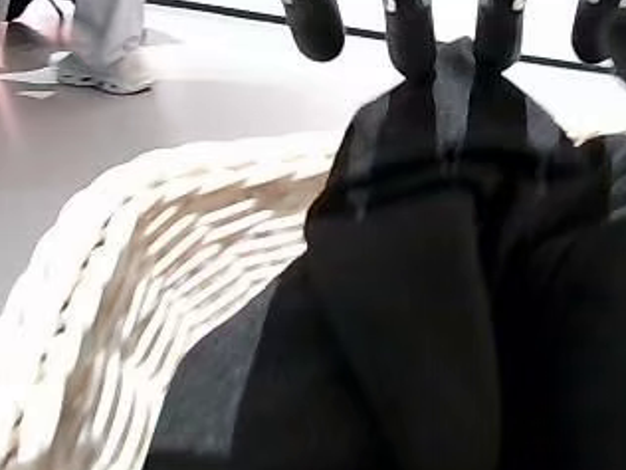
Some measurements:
Estimate the distance that separates the spot at pixel (250,387) and the spot at pixel (161,74). Give it in centimetres. Digits only.
Answer:
154.5
What distance separates the spot at pixel (78,413) from the spot at pixel (298,225) (centimetres)? Digits only.
Answer:
11.5
Tell me which of the spot at pixel (298,225) and the spot at pixel (250,387) is more distant from the lens.
Answer:
spot at pixel (298,225)
Farther one, the spot at pixel (40,389) or the spot at pixel (308,254)?
Answer:
spot at pixel (40,389)
What is the depth value of the spot at pixel (78,413) (centimetres)? Digits only.
Answer:
14.9
Camera distance of the spot at pixel (147,371) (centimetres)? Digits only.
Answer:
18.8
What depth would a depth sensor at the camera report for the spot at pixel (161,74) (centimetres)? Digits only.
Answer:
156.0
